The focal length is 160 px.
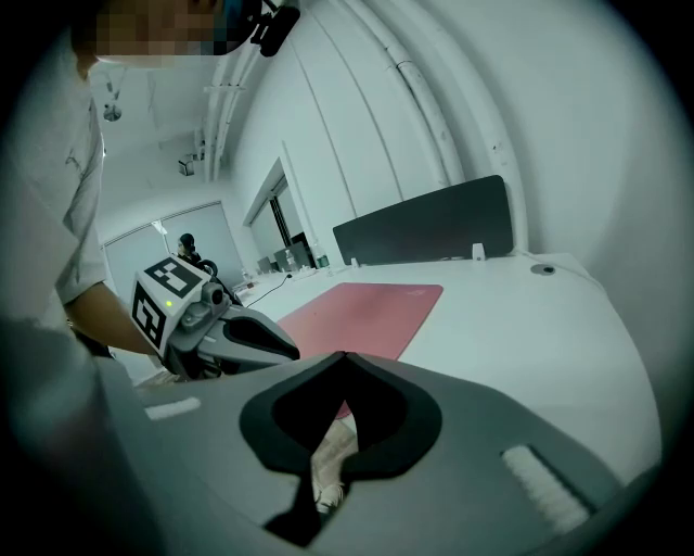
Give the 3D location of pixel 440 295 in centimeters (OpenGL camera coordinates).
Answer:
(22.9, -5.4, -37.2)

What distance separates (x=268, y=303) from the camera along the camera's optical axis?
810mm

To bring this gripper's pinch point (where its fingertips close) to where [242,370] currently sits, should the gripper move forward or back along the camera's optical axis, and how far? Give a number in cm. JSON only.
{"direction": "forward", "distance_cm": 3.5}

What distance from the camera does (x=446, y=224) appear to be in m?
0.498

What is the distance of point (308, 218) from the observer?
4.000ft

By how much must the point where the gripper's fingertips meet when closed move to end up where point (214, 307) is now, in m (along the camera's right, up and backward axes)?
(-0.150, 0.013, -0.053)

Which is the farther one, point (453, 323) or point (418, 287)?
point (418, 287)

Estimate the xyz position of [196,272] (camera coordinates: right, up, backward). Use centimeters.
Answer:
(-18.9, 0.3, -16.2)

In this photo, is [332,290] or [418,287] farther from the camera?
[332,290]

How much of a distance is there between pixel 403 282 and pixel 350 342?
0.932 feet

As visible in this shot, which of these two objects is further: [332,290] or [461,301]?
[332,290]

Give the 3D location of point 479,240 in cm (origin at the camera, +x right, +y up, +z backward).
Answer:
(42.4, 10.8, -44.0)

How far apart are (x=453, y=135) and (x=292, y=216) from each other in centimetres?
169.0

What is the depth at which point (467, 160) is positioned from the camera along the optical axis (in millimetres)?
441

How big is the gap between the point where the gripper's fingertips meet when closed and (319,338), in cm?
29.3

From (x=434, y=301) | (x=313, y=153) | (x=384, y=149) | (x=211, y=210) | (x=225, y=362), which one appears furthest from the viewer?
(x=211, y=210)

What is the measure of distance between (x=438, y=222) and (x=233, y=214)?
10.948 feet

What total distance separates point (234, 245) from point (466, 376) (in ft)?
11.089

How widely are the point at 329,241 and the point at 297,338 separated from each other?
2.804 ft

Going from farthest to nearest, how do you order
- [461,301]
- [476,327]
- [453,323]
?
1. [461,301]
2. [453,323]
3. [476,327]

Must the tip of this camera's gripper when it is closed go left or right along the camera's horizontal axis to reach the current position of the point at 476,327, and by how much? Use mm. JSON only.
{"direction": "right", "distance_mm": 231}

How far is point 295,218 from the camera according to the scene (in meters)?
1.732

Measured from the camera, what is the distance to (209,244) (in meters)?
2.356

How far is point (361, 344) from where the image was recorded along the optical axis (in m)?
0.309

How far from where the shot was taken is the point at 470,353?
0.649 ft

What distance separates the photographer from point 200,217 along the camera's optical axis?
2220 millimetres

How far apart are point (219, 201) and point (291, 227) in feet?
6.322
